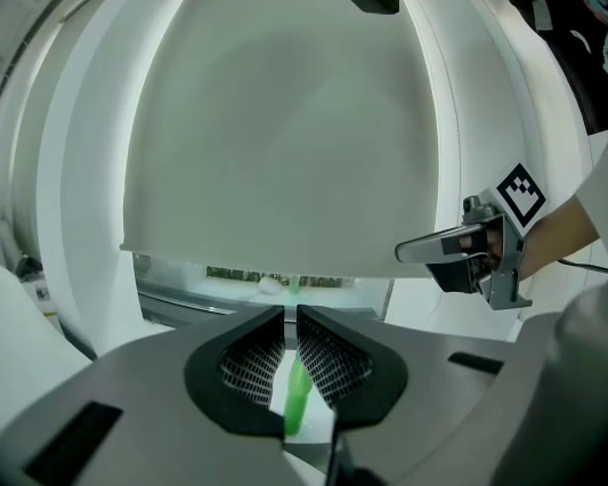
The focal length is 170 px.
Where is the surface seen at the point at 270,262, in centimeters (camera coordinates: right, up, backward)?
(-7.0, -4.3, -36.3)

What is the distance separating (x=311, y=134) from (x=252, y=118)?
0.137 metres

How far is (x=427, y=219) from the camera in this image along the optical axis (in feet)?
1.218

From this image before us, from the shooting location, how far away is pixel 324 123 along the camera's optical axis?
1.044ft

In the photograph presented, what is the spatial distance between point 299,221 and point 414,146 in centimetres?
33.2

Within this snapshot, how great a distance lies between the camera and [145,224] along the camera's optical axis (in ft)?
1.101

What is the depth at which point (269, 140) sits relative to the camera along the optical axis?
319mm

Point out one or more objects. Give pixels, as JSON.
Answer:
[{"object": "bottle", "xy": [297, 395]}]

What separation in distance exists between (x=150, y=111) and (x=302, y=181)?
18.45 inches

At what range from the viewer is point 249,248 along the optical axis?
0.357 m

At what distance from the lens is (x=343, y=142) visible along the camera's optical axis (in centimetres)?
32.8

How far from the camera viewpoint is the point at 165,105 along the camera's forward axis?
0.279 m

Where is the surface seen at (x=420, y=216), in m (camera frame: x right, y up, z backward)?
(0.279, 0.058, -0.369)

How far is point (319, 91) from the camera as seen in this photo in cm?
30.2

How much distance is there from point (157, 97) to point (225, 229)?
427 millimetres
